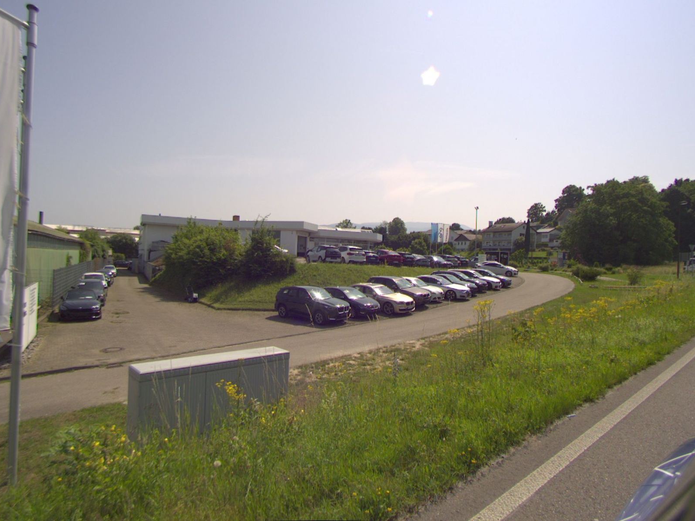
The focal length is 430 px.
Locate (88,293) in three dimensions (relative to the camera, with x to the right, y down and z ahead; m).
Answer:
(-13.98, 1.71, 22.48)

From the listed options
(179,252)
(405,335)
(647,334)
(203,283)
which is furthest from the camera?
(179,252)

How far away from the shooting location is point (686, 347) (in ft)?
24.9

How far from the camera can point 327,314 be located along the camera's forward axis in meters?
20.8

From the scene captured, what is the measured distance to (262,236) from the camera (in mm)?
29711

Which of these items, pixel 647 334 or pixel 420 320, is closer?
pixel 647 334

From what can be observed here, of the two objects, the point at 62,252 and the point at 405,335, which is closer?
the point at 405,335

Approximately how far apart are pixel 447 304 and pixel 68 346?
21.1 m

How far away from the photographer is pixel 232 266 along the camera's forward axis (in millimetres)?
29635

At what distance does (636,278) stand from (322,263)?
2820 centimetres

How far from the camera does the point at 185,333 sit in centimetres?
1812

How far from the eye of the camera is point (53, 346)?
14.8 m

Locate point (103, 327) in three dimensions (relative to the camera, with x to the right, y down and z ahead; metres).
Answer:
(-10.95, 2.87, 18.75)

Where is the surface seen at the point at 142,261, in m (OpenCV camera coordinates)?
(-32.86, 0.15, 67.20)

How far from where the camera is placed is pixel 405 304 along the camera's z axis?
24.2 meters

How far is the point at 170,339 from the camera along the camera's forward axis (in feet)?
55.4

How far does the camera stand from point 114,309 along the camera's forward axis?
2420 centimetres

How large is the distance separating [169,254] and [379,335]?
2595 centimetres

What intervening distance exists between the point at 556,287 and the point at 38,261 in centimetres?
3902

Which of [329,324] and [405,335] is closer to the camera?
[405,335]

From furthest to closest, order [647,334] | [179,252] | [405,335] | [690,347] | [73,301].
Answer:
1. [179,252]
2. [73,301]
3. [405,335]
4. [647,334]
5. [690,347]

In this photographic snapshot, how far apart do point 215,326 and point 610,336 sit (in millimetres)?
15967

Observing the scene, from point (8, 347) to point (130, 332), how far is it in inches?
186
